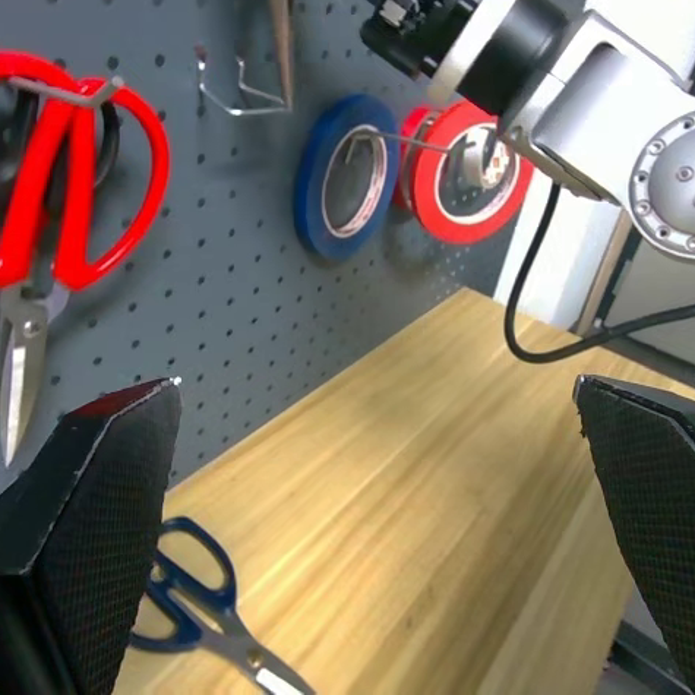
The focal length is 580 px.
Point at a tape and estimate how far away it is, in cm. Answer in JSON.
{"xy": [332, 227], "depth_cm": 40.4}
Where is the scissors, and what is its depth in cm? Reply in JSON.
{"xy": [234, 644], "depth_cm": 31.8}
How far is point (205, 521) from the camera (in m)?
0.389
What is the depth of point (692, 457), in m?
0.071
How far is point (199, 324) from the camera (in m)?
0.352
